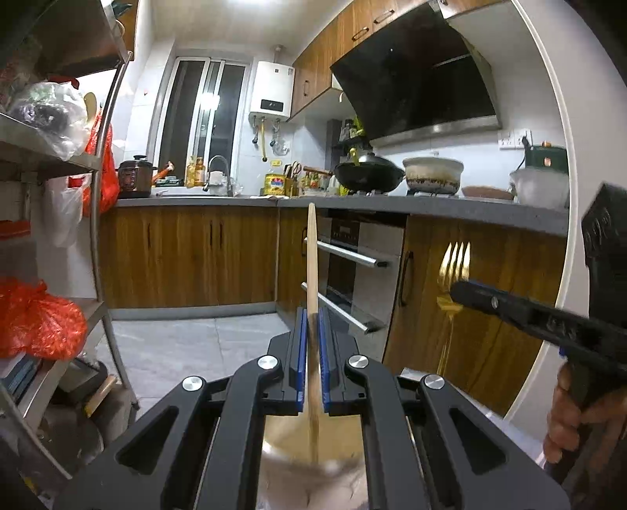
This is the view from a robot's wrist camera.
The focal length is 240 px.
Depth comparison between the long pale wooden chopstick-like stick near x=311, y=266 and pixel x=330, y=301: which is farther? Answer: Pixel x=330, y=301 is further away.
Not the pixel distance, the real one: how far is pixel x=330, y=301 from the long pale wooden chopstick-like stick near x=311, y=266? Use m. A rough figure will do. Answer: About 0.84 metres.
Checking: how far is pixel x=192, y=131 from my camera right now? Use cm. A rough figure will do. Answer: It's 174 centimetres away.
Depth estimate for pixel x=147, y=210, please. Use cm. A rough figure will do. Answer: It's 117 centimetres away.
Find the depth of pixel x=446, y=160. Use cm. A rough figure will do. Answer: 69 centimetres or so.
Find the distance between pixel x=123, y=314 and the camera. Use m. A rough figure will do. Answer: Looks like 1.20 metres.
